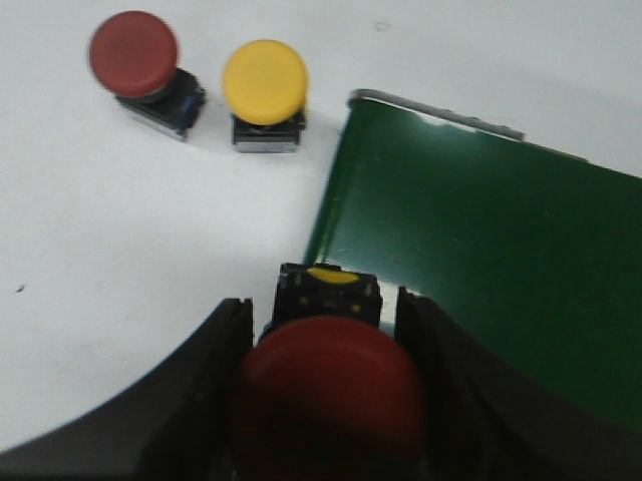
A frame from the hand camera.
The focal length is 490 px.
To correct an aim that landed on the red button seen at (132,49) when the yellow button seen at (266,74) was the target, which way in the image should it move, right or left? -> Right
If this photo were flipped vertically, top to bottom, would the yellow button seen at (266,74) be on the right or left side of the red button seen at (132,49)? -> Right
